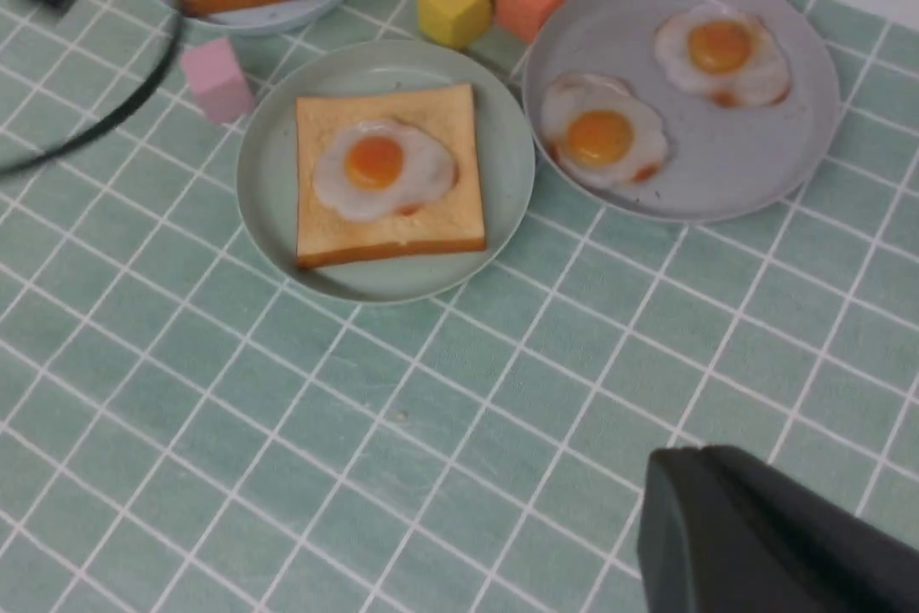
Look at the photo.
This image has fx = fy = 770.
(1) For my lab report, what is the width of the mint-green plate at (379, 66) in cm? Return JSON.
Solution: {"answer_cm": 19.7}
